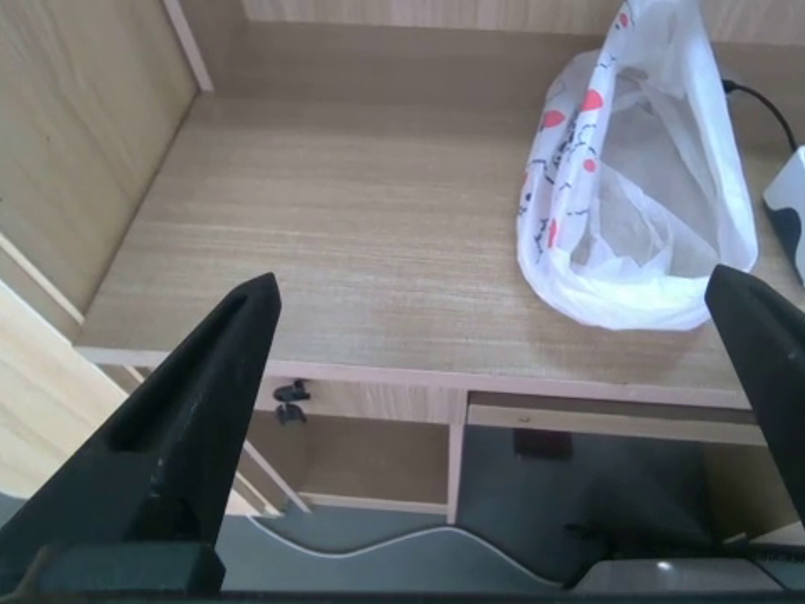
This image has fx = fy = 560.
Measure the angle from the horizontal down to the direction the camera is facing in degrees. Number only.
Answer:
56
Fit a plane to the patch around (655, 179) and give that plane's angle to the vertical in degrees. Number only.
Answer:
90
